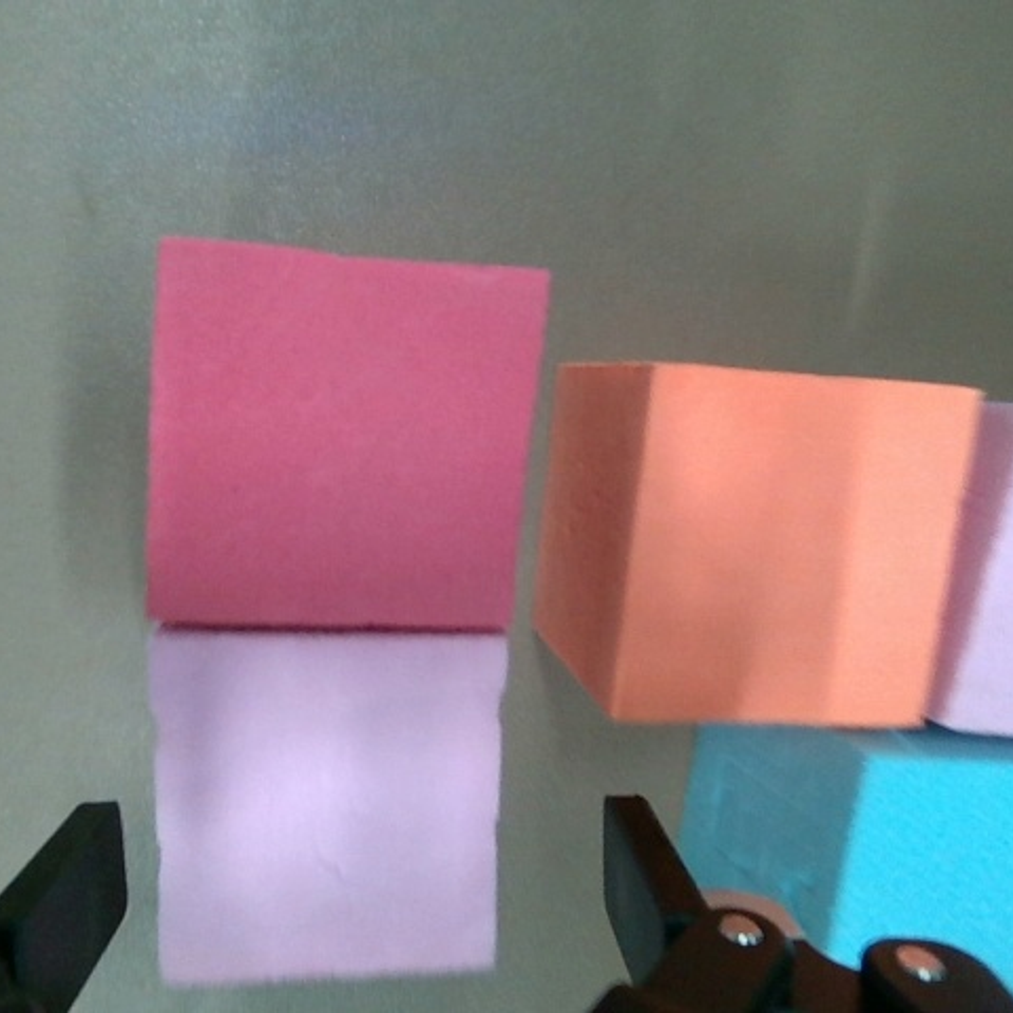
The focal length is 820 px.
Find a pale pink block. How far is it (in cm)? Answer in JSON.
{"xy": [328, 803], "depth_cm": 13.3}
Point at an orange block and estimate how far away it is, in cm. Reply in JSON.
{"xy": [752, 539], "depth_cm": 13.9}
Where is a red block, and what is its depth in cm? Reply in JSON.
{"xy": [345, 435], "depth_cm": 12.6}
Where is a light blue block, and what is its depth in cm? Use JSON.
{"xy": [887, 824], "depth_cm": 14.8}
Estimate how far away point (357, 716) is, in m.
0.132
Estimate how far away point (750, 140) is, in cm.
18.6
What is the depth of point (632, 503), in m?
0.139
